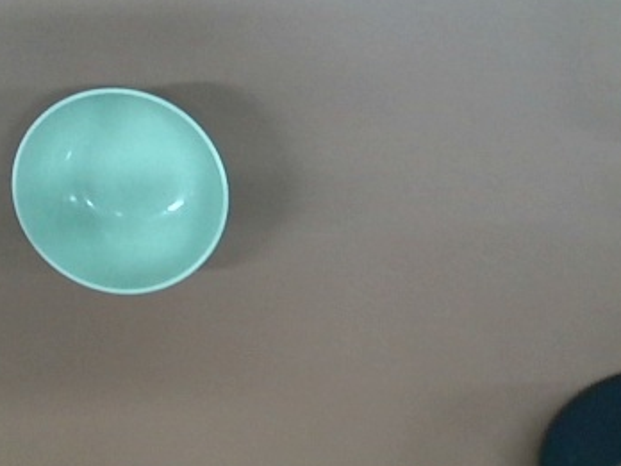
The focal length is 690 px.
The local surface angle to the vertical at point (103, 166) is 77°.
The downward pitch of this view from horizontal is 68°.
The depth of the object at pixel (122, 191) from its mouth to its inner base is 3.9 cm.
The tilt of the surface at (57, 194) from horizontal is 49°.
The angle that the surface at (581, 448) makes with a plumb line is 1°.
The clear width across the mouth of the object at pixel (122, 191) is 12.5 cm.
